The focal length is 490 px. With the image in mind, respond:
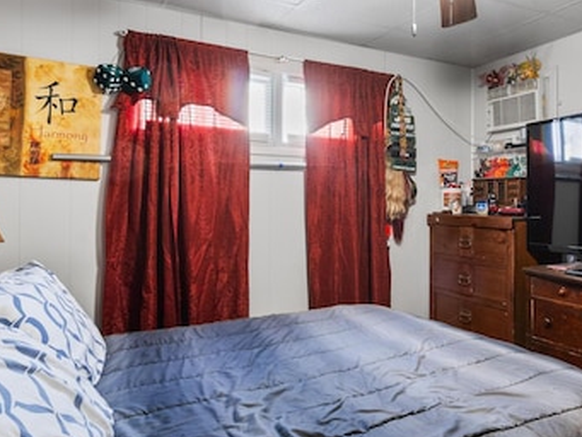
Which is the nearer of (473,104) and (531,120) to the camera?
(531,120)

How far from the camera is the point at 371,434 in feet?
3.88

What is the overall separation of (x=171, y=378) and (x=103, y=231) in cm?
167

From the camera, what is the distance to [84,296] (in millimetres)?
3092

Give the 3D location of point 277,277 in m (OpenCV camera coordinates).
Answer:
(-0.07, 0.41, 3.51)

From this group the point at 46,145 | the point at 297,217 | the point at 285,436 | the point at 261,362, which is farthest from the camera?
the point at 297,217

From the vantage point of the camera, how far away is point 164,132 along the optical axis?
3125 mm

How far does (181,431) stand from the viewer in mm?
1292

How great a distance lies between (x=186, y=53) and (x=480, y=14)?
6.26 ft

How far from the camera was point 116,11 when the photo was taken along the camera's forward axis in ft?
10.2

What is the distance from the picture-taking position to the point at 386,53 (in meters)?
3.82

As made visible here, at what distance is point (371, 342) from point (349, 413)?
65cm

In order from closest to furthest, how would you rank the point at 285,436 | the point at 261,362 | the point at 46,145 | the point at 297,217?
the point at 285,436, the point at 261,362, the point at 46,145, the point at 297,217

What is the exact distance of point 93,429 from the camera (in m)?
1.12

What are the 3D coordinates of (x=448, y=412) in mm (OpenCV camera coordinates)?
(415, 505, 1245)

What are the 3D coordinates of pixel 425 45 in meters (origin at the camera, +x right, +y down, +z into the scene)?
(1.05, -1.35, 3.59)

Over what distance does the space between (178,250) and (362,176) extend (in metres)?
1.43

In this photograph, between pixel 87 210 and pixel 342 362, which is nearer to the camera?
pixel 342 362

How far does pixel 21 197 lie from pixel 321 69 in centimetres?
206

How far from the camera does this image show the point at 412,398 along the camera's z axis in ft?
4.43

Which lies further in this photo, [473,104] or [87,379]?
[473,104]

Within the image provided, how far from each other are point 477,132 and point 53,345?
3.67 meters

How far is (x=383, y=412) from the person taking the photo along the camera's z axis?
128 cm
